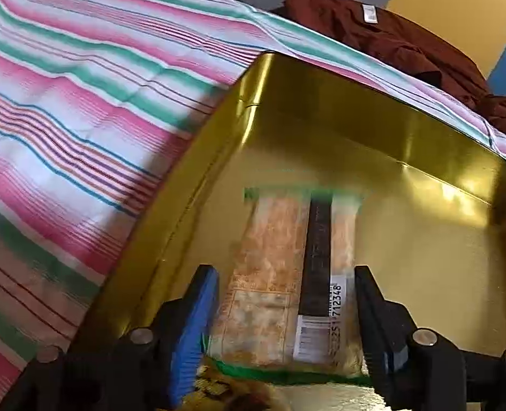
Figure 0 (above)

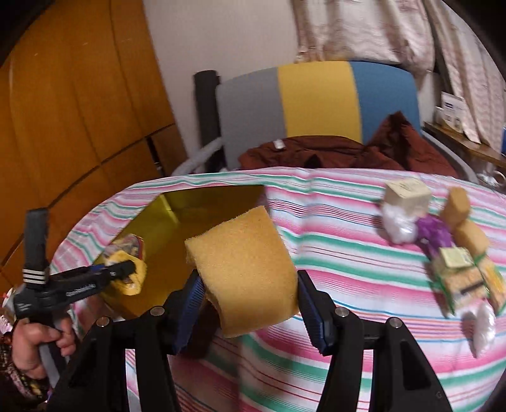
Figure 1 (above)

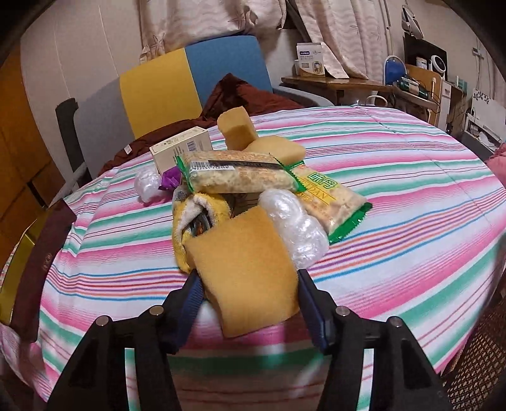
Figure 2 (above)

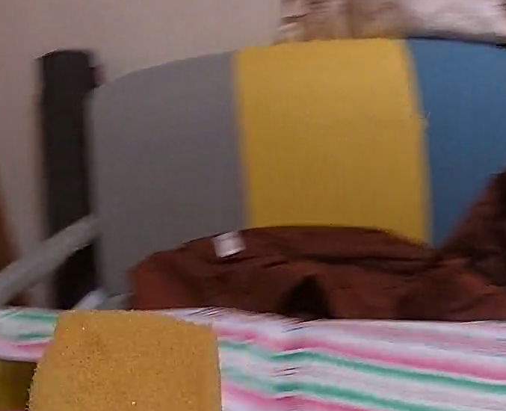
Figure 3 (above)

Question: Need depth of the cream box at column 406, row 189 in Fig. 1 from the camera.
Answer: 0.239 meters.

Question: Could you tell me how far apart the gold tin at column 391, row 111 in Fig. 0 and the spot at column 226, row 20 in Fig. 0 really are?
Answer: 0.213 meters.

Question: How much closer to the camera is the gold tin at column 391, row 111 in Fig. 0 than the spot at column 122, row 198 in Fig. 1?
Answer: 0.437 meters.

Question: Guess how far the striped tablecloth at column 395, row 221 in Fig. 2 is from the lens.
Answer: 0.148 meters.

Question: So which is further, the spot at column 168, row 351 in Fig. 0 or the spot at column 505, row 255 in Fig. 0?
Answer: The spot at column 505, row 255 in Fig. 0.

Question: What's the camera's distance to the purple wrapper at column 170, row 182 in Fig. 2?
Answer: 0.225 meters.

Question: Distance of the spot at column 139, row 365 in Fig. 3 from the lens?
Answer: 0.089 meters.

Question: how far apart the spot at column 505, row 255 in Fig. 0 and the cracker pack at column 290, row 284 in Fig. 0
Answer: 0.235 meters.

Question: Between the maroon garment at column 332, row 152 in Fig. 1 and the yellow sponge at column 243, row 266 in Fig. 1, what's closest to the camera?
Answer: The yellow sponge.

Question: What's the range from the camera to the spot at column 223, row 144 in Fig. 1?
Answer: 1.041 meters.

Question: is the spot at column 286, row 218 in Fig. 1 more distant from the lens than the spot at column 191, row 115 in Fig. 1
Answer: No.

